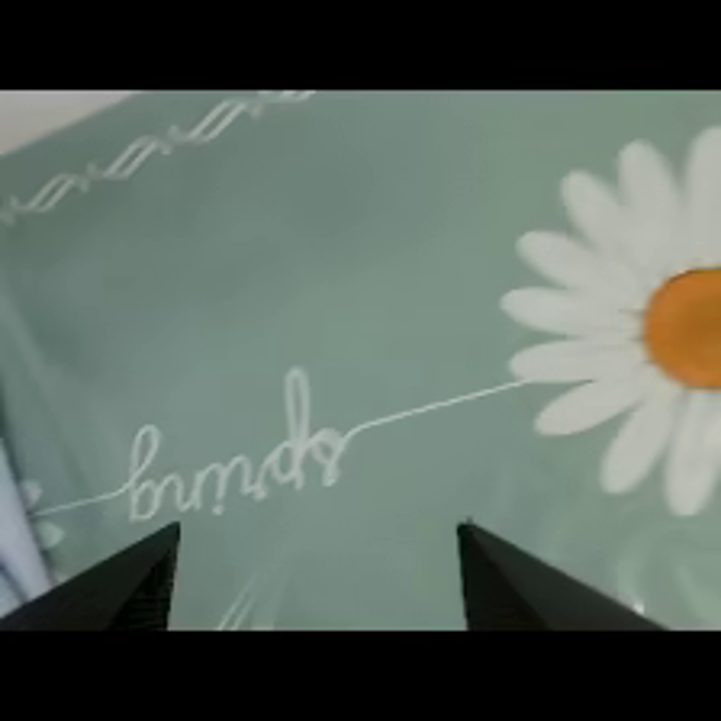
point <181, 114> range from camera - 27.0 cm.
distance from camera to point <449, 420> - 27.1 cm.
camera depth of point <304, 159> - 26.3 cm.
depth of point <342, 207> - 26.3 cm.
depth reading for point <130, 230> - 28.3 cm.
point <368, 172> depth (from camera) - 25.9 cm.
